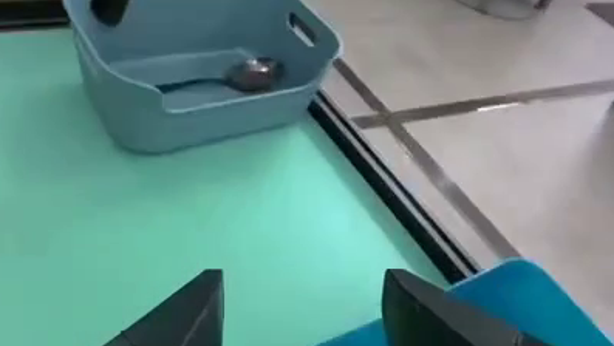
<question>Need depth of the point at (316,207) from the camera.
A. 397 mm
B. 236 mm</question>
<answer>A.</answer>
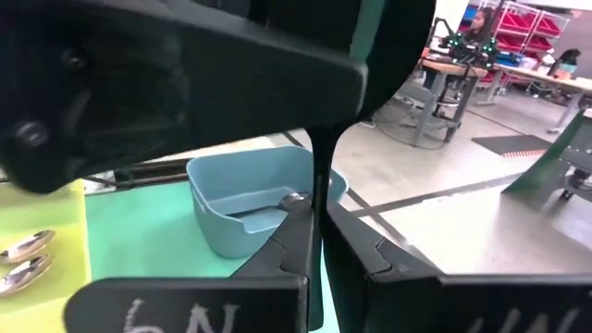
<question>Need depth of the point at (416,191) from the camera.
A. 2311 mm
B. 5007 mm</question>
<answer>A.</answer>
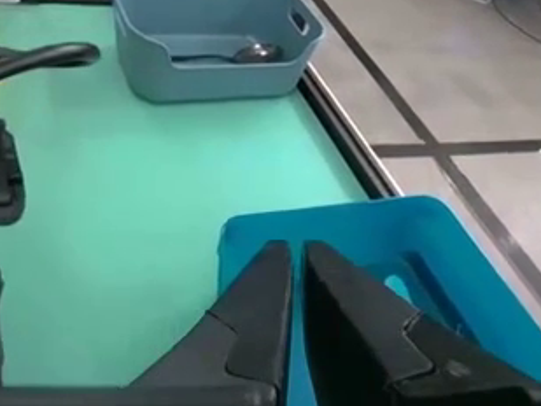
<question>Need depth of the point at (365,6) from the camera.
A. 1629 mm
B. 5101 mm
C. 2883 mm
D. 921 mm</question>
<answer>C.</answer>
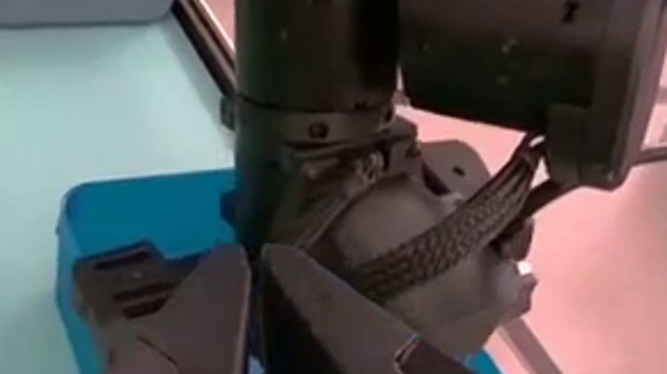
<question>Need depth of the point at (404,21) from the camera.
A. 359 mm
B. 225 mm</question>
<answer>B.</answer>
